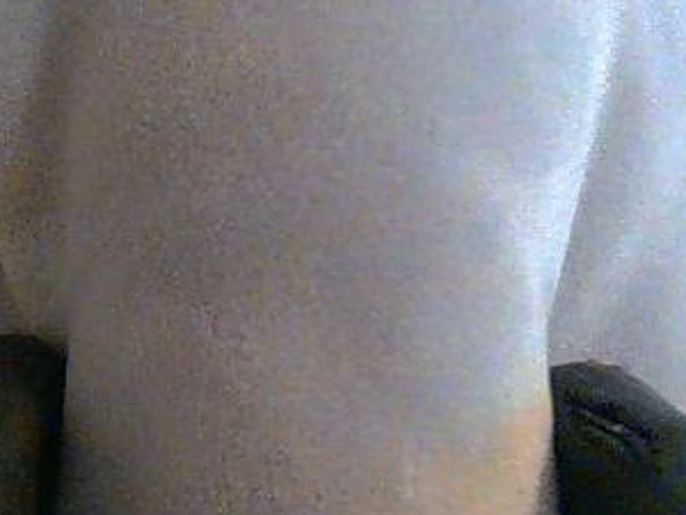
Q: Tell me how far into the scene point (204, 447) sits, measured from the camera.
A: 74 millimetres
Q: How far away from the viewer does point (586, 337) sit?
A: 121 millimetres
Q: Where along the depth axis is point (179, 442), counting from the camera?
A: 75 millimetres
Q: So how far away from us is point (641, 413) in this picture?
A: 82 millimetres
